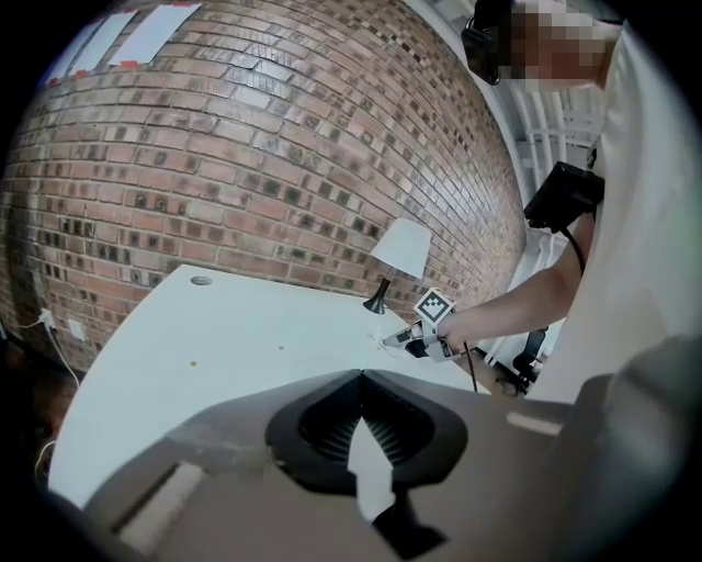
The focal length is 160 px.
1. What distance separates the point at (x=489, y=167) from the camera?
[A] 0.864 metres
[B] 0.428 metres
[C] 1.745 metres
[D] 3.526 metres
A
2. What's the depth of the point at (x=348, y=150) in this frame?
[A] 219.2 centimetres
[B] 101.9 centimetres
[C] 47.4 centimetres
C
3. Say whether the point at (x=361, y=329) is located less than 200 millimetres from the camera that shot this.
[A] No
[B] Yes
A
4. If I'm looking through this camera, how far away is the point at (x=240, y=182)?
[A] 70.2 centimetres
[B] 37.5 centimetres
B
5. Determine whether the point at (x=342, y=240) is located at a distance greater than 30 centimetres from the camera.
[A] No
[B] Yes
B
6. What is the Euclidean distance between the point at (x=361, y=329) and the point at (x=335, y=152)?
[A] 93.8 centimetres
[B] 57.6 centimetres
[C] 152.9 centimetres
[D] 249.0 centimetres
B
